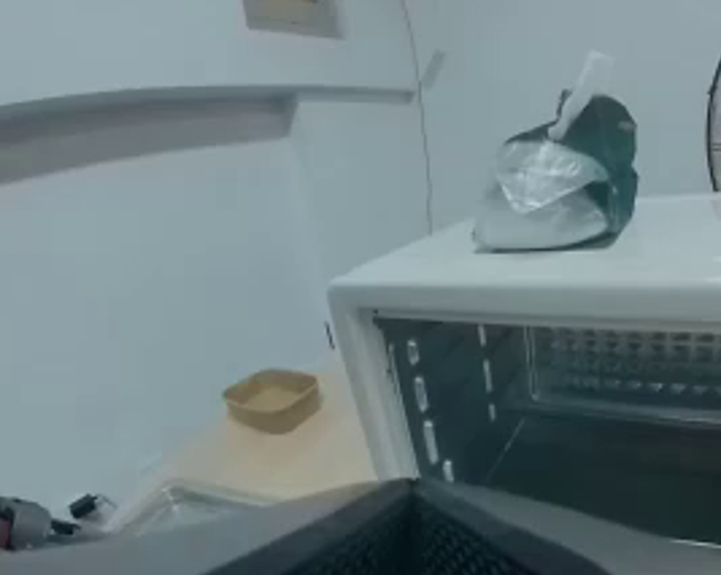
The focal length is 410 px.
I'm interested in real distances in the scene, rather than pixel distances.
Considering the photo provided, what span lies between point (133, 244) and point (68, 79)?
49.6cm

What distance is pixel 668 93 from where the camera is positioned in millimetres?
1113

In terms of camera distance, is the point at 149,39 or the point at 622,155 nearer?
the point at 622,155

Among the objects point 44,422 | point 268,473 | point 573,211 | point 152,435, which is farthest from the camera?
point 152,435

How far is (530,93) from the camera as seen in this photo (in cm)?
146.0

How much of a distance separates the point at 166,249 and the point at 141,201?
0.545ft

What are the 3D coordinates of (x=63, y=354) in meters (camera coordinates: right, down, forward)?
(-0.850, 0.189, 1.049)

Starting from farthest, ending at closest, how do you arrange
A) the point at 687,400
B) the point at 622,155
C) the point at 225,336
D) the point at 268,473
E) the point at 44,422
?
the point at 225,336 → the point at 44,422 → the point at 268,473 → the point at 687,400 → the point at 622,155

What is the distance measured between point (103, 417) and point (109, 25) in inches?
43.61

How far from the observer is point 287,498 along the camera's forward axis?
0.457 meters

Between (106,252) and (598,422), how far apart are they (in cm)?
127.3

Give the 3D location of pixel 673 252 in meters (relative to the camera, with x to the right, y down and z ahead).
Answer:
(0.151, -0.017, 0.163)

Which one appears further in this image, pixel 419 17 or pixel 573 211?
pixel 419 17

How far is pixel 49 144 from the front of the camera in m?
0.997

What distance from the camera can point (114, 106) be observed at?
110.0cm

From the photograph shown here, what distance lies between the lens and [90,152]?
1.074 metres

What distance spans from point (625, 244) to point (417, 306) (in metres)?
0.120

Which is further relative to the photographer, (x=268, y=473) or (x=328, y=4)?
(x=328, y=4)

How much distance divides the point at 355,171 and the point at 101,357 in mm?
1130

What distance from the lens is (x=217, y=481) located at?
1.691ft

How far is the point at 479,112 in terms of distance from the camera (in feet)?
5.341

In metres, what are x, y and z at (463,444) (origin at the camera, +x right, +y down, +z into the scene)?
(0.091, 0.143, 0.349)

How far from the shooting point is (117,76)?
0.968 m
